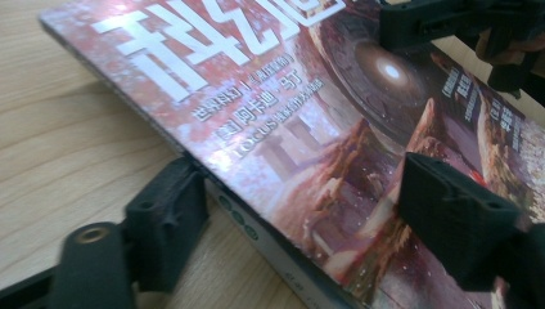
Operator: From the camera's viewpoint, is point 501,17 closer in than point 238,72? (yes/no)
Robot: no
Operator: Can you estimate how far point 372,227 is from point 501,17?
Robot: It comes to 13.9 cm.
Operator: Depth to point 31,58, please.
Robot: 11.4 cm or so.
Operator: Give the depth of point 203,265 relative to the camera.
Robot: I'd say 9.9 cm.
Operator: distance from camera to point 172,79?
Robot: 10.4 cm, roughly.
